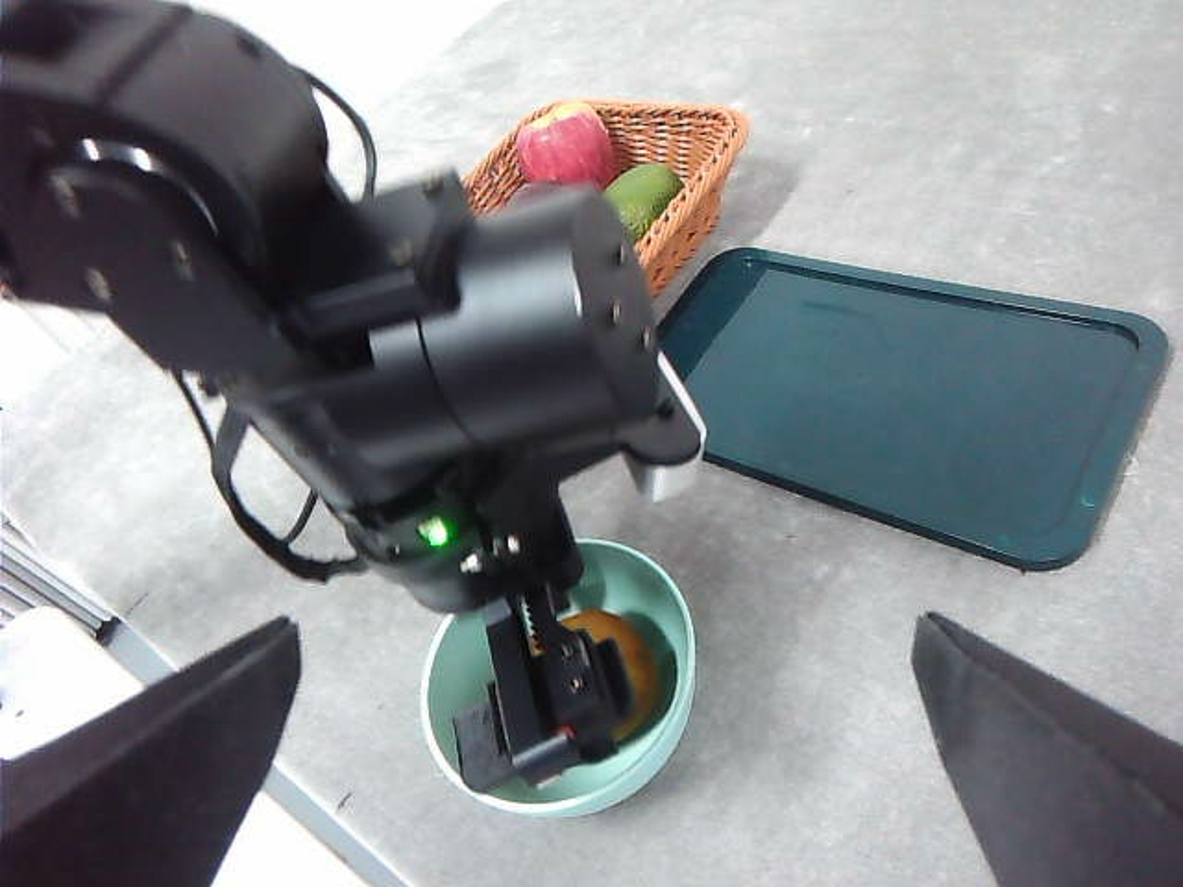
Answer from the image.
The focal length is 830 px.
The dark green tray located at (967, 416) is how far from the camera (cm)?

Roughly 42.6 cm.

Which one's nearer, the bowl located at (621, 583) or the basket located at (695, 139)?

That would be the bowl.

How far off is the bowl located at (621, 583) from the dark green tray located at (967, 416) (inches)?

Close to 7.9 in.

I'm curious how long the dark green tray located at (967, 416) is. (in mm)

Best guess, 265 mm.

